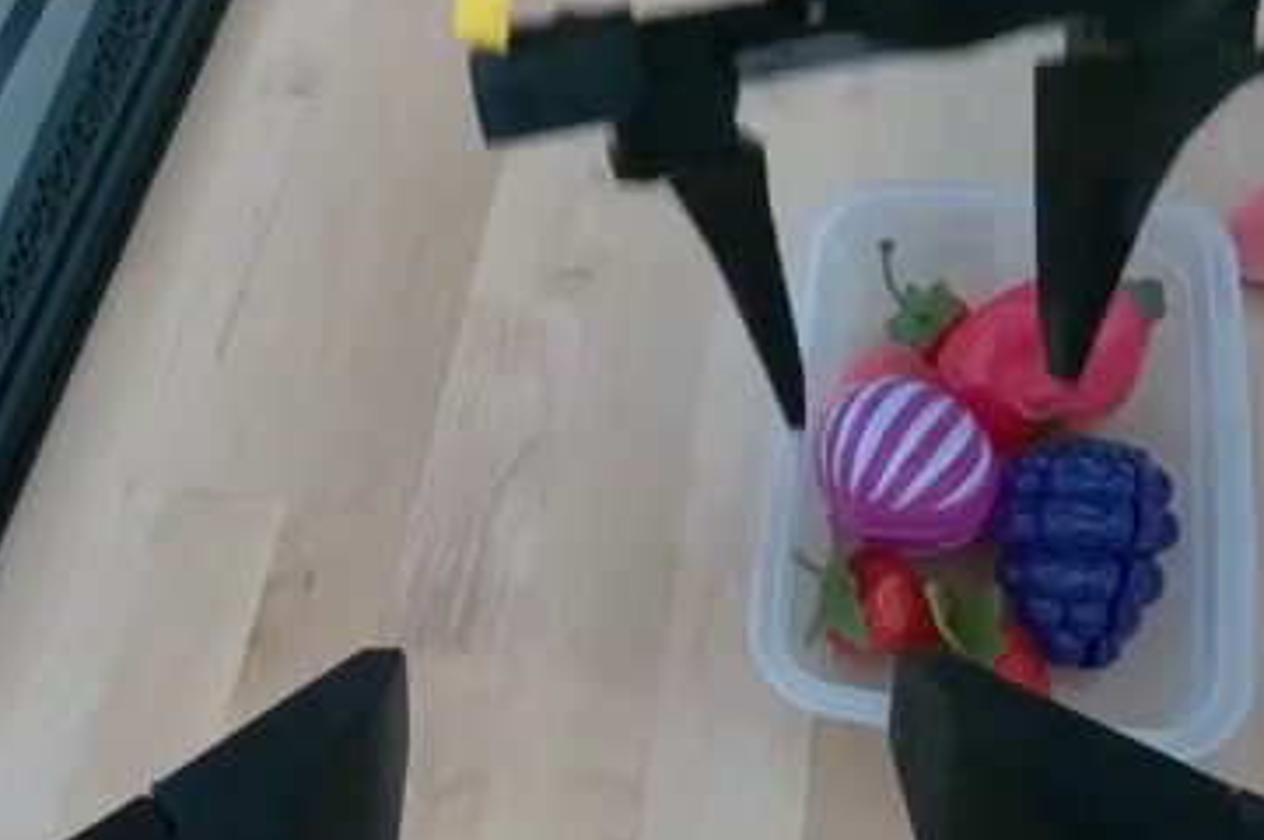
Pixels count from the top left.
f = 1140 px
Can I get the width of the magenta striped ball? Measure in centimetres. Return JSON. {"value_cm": 4.9}
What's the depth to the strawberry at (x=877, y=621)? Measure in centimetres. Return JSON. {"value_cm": 31.9}
